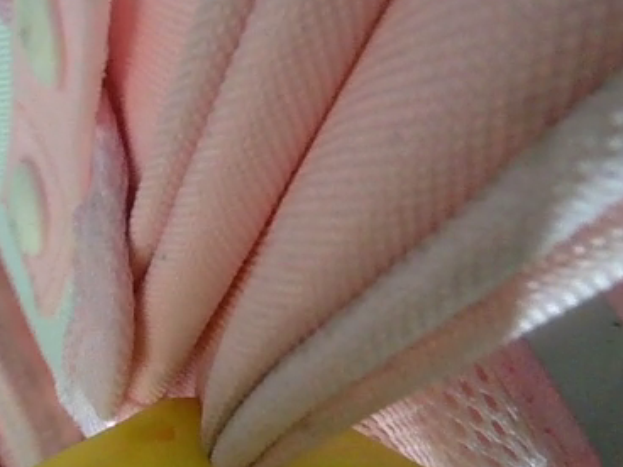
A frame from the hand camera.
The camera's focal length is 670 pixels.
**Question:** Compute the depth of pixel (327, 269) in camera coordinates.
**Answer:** Around 62 millimeters.

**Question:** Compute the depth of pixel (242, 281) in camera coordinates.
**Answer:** Around 75 millimeters.

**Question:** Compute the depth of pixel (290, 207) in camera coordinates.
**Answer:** Around 66 millimeters.

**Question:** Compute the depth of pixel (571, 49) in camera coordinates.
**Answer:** Around 46 millimeters.

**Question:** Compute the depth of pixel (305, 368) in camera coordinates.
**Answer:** Around 65 millimeters.

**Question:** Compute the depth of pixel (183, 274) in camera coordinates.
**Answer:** Around 77 millimeters.

